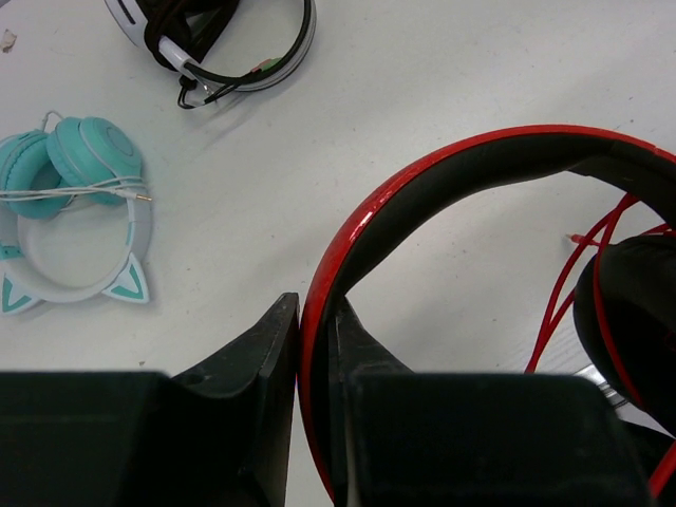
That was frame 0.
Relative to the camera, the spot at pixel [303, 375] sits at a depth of 11.3 cm.
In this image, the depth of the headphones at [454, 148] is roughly 11.8 cm.
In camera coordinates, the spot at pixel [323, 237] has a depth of 39.9 cm.
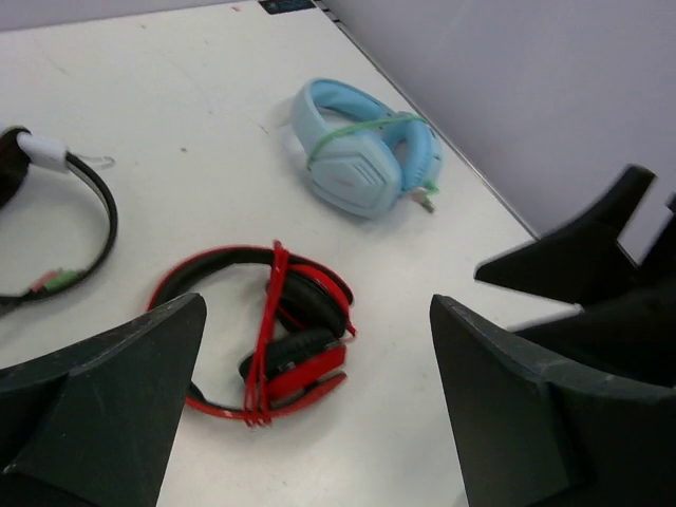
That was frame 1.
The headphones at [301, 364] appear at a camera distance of 33.7 cm.
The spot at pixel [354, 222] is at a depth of 52.7 cm.
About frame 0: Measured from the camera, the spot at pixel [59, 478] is 2.9 cm away.
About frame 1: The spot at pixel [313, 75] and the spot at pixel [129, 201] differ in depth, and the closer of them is the spot at pixel [129, 201].
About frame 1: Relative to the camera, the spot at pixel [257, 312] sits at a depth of 42.3 cm.
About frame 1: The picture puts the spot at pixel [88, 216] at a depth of 39.9 cm.
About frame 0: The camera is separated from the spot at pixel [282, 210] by 41.1 cm.
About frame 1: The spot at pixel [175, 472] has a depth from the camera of 33.3 cm.
